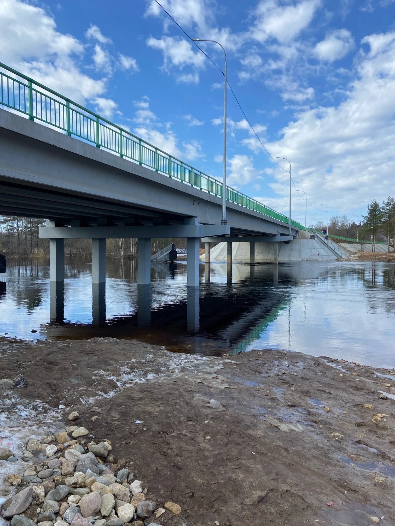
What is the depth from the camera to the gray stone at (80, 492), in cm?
339.1
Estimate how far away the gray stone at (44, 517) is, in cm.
306.8
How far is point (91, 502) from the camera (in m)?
3.22
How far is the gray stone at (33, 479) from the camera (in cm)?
351.6
